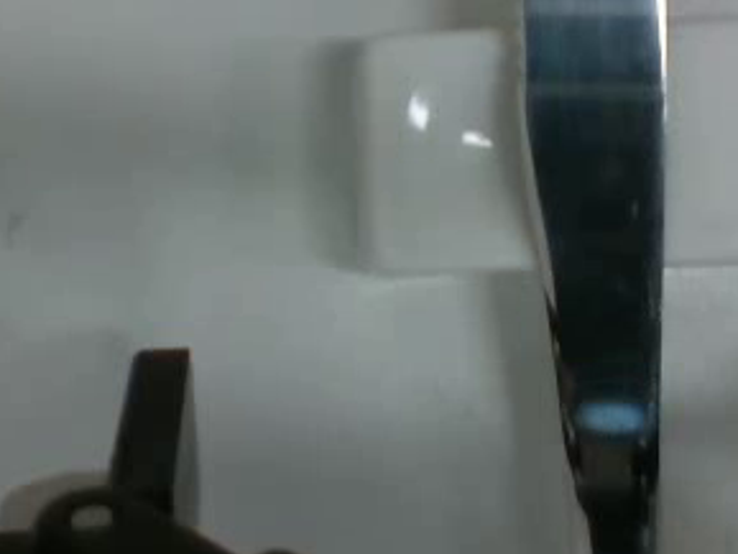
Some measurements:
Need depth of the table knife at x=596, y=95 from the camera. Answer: 18.9 cm.
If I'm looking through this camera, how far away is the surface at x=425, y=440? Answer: 21.2 cm.
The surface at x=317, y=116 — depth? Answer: 21.1 cm.
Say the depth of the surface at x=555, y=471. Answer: 21.1 cm.
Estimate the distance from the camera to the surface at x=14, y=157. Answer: 21.3 cm.
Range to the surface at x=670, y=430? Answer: 21.0 cm.
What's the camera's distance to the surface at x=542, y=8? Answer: 19.0 cm.
